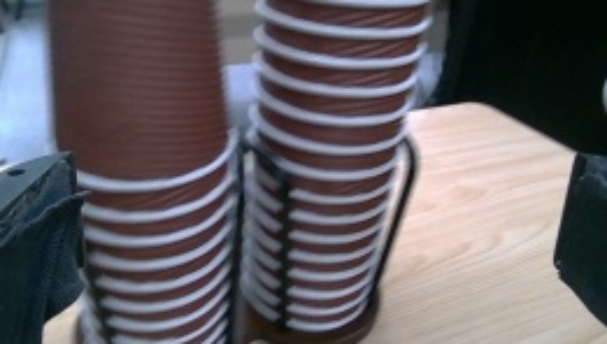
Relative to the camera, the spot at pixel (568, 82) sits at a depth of 142.4 cm.
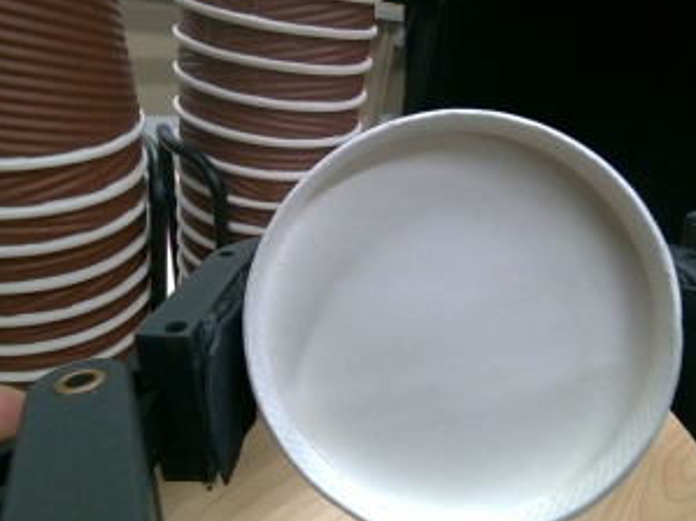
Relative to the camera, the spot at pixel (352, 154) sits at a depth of 8.3 cm.
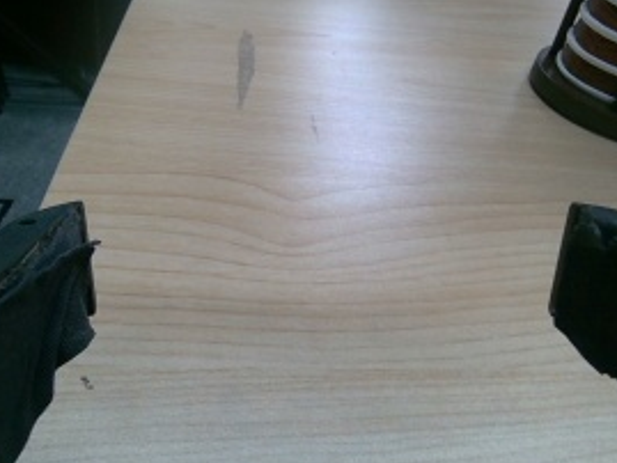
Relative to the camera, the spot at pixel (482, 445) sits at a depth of 13.6 cm.
